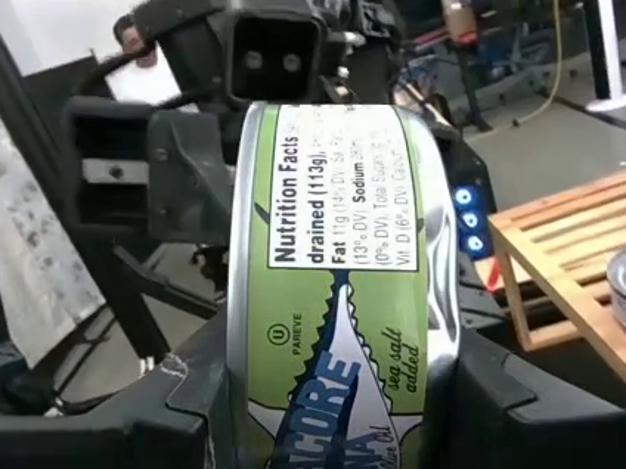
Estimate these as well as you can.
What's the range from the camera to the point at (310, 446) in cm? Approximately 7.9 centimeters
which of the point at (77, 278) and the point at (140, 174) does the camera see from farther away The point at (77, 278)
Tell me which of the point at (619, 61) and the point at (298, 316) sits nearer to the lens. The point at (298, 316)
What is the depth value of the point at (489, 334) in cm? Approximately 60.3 centimeters
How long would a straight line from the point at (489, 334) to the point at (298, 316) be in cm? Approximately 58.1 centimeters
